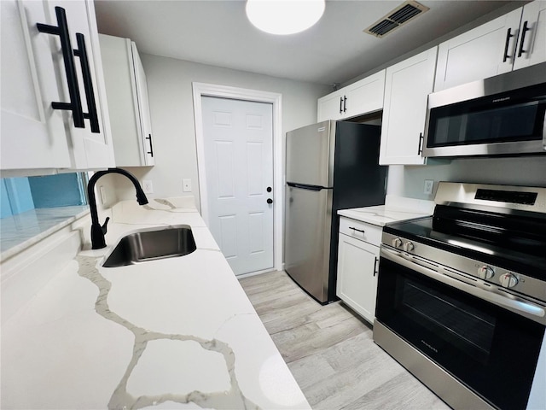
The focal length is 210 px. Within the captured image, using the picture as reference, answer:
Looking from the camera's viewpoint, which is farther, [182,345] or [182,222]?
[182,222]

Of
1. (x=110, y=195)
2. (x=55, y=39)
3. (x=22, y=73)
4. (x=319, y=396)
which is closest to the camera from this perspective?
(x=22, y=73)

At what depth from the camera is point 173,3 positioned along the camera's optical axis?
1.32 metres

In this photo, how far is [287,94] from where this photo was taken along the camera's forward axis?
250 centimetres

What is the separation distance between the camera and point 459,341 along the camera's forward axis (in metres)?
1.13

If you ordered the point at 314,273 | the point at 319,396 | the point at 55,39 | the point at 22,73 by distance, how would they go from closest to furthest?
the point at 22,73, the point at 55,39, the point at 319,396, the point at 314,273

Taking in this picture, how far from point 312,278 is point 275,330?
618mm

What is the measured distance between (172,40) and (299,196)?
173 cm

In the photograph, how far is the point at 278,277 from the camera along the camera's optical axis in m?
2.66

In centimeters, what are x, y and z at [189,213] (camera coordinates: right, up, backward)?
(-68, -7, -175)

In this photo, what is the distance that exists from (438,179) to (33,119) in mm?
2216

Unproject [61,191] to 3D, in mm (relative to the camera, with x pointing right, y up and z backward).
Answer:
(-1080, 68, -1099)

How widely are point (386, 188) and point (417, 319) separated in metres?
1.25

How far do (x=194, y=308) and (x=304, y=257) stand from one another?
1806mm

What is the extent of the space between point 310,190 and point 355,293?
3.29ft

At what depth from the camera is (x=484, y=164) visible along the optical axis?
1.46 m

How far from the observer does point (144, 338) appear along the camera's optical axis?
487 mm

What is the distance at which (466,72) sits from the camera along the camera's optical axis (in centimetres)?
130

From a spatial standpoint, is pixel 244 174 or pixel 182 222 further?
pixel 244 174

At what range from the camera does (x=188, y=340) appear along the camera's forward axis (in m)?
0.48

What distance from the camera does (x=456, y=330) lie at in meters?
1.15

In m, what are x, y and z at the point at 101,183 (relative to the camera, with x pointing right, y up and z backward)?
(-1.28, 0.16, -1.59)

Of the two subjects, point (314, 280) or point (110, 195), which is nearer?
point (110, 195)
